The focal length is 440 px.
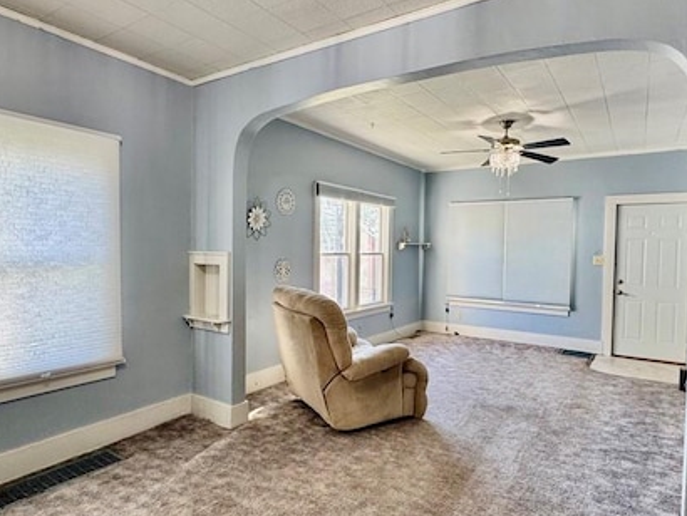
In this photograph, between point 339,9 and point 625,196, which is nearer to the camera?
point 339,9

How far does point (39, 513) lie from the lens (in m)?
2.33

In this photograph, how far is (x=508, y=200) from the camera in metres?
6.45

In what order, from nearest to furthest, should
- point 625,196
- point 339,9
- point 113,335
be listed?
point 339,9
point 113,335
point 625,196

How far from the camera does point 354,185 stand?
18.6 ft

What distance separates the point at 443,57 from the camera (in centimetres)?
237

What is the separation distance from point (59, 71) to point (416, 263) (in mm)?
5416

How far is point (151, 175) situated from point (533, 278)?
5182 mm

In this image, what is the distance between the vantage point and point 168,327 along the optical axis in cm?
353

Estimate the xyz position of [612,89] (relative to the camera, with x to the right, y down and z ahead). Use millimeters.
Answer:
(2178, -1353, 3448)

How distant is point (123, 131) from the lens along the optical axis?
126 inches

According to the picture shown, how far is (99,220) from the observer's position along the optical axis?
3.06 metres

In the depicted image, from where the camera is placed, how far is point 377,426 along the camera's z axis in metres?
3.43

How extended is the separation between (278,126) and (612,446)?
405 centimetres

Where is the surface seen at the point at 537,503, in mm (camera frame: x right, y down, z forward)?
(1083, 1365, 2372)

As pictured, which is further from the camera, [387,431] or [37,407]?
[387,431]

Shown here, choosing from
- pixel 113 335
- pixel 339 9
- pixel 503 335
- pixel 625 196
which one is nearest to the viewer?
pixel 339 9

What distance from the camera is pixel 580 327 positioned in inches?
233

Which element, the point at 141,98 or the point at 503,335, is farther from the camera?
the point at 503,335

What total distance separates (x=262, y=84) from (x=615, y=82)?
8.82 feet

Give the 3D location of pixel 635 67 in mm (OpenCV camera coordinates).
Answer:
(2085, -1347, 3031)

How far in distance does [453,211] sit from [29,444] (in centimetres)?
592

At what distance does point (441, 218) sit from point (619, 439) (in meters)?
4.47
